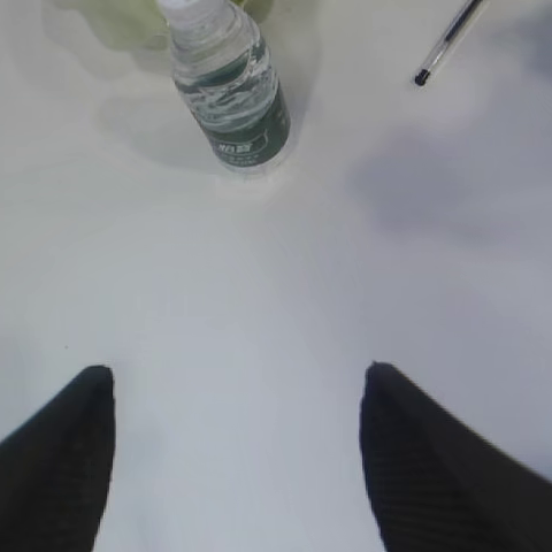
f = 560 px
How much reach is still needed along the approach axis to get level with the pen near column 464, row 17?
35.3 centimetres.
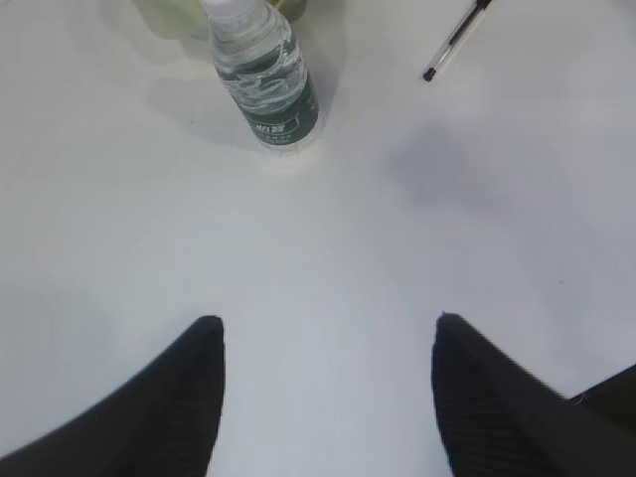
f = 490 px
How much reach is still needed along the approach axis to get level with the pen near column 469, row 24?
36.5 centimetres.
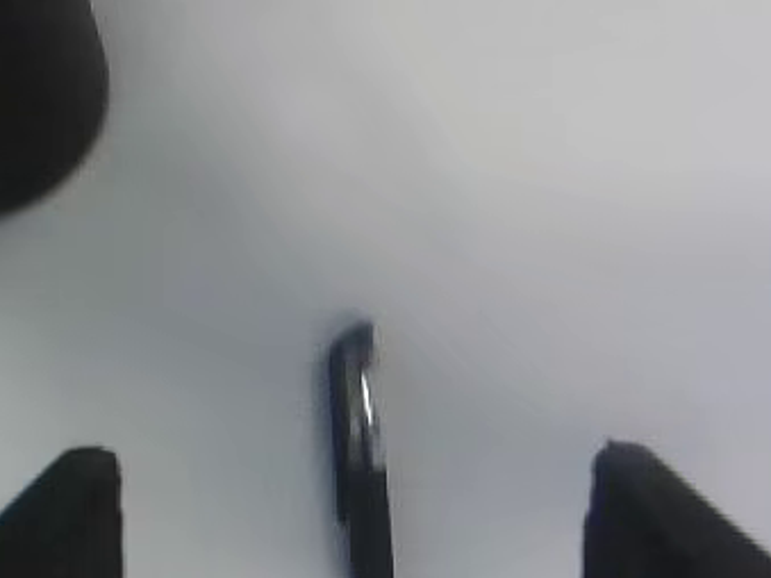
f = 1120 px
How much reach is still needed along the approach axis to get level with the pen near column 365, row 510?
13.2 centimetres.
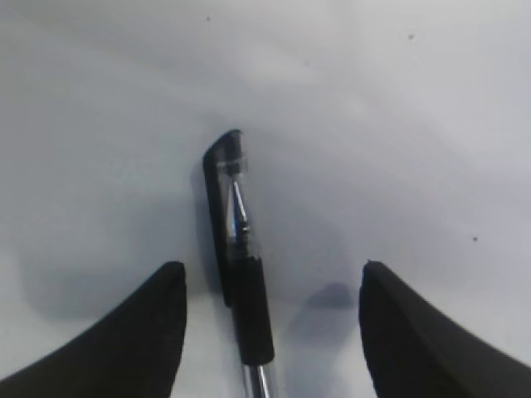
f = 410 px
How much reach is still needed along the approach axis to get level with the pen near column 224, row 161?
0.9 centimetres.
